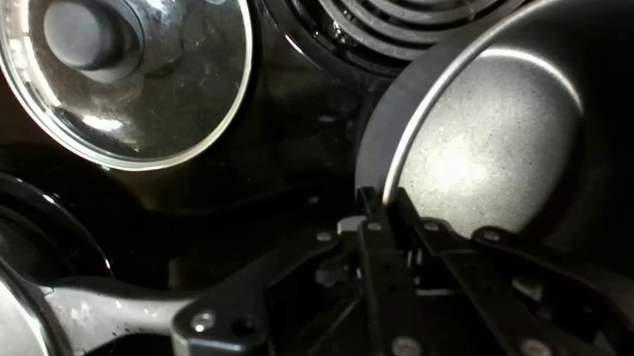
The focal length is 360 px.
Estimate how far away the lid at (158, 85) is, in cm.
27.7
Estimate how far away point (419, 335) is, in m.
0.072
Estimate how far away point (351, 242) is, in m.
0.128
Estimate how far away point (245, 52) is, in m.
0.266
